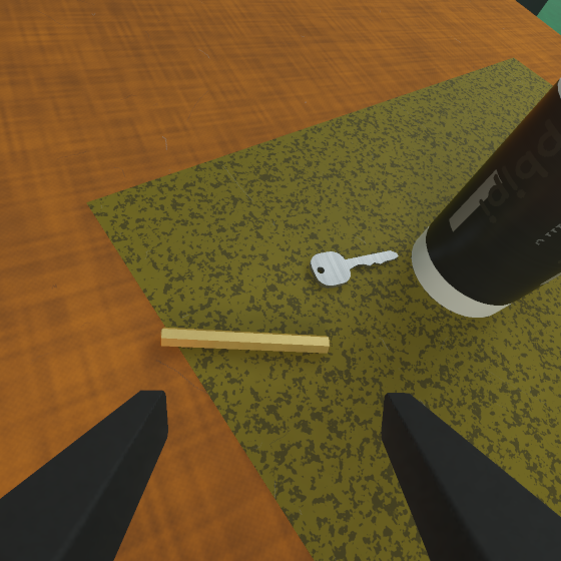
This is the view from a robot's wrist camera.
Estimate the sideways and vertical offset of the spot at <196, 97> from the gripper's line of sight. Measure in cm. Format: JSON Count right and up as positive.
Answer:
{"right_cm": -5.2, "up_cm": 12.0}
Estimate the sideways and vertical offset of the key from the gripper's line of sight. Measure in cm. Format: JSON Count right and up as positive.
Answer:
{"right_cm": 3.4, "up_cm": 2.3}
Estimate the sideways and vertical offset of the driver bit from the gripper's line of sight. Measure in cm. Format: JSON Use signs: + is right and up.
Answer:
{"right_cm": -1.3, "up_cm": 0.1}
